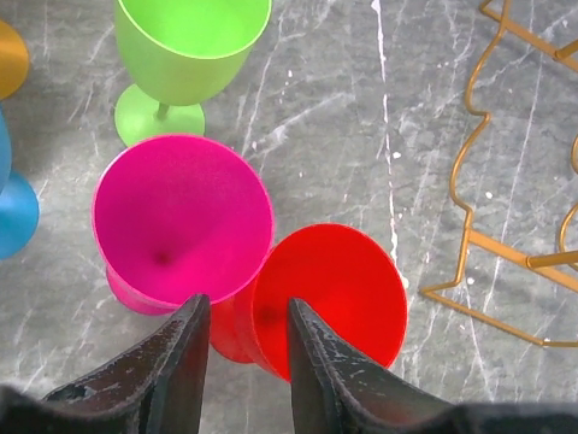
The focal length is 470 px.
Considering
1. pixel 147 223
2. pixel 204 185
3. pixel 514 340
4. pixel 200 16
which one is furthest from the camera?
pixel 514 340

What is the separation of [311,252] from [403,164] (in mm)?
236

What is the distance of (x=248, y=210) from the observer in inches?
9.87

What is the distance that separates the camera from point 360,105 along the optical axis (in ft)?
1.547

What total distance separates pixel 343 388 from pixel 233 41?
0.261 metres

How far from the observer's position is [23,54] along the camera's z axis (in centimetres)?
36.1

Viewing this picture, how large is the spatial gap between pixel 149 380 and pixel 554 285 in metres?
0.528

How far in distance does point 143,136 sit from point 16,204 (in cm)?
11.1

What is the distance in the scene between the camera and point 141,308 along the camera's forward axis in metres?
0.344

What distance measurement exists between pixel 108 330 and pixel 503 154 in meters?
0.434

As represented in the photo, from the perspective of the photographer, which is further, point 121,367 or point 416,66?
point 416,66

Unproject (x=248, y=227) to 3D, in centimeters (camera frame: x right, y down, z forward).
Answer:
(-2.2, 0.6, 25.3)

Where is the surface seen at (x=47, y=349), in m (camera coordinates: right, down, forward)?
(-0.175, 0.096, 0.323)

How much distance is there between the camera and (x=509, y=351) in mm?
469

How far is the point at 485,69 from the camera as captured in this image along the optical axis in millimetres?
544

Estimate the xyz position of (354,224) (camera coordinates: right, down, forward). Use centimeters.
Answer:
(5.9, 0.8, 43.8)

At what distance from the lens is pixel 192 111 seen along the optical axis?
15.85 inches

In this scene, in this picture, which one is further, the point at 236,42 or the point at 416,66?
the point at 416,66

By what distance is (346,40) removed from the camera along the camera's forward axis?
0.483 m

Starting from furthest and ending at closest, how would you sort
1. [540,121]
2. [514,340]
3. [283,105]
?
[540,121], [514,340], [283,105]

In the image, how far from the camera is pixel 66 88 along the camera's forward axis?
37.2 cm

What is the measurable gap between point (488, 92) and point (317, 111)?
0.211 meters

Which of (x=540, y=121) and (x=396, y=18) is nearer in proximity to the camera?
(x=396, y=18)
